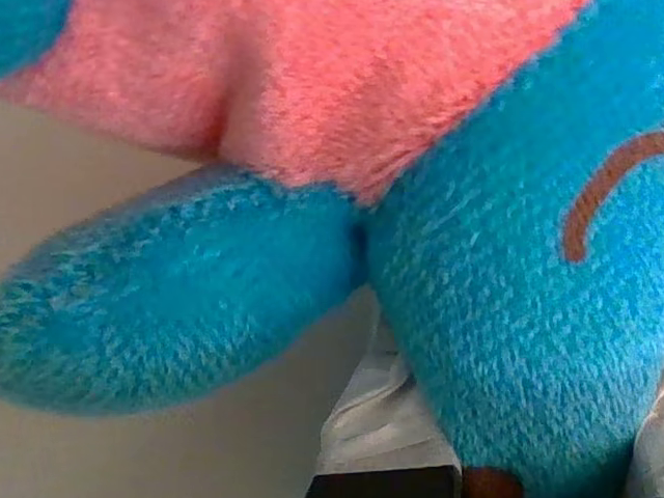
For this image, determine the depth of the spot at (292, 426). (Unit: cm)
~14.7 cm
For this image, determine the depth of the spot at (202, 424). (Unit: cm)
~14.1 cm
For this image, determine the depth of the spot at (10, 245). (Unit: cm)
~14.5 cm
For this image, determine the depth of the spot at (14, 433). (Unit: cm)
~13.1 cm
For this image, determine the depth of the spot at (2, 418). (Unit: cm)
~13.2 cm
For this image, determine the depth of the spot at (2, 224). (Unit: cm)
~14.6 cm
